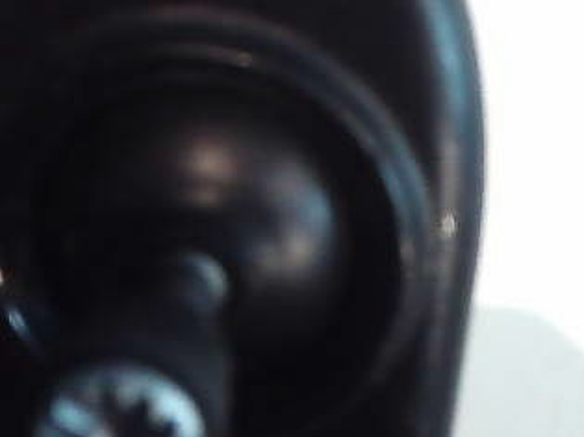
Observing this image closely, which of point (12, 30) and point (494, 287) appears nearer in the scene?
point (12, 30)

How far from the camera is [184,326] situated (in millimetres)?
57

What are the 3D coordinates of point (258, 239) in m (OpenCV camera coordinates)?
(-0.002, 0.002, 0.061)

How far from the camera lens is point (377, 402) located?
0.207 feet

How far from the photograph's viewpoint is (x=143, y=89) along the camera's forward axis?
5.9cm

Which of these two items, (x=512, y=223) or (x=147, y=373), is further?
(x=512, y=223)

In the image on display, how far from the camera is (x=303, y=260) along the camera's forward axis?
0.200 ft

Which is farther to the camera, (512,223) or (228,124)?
(512,223)

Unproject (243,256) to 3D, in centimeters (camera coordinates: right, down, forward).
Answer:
(-0.3, 0.3, 6.1)

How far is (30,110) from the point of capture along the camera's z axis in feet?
0.20

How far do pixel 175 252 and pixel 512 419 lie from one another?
6.9cm

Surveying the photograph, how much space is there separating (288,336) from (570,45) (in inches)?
1.99

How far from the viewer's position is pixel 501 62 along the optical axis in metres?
0.09

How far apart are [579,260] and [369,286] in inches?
2.03

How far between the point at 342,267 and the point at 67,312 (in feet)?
0.07

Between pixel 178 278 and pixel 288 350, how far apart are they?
0.40 inches

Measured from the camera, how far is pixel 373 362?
62 millimetres

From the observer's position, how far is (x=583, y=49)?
9.2 cm

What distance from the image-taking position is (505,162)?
0.322 feet

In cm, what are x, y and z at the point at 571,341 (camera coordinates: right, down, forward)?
(3.6, 1.6, 10.7)
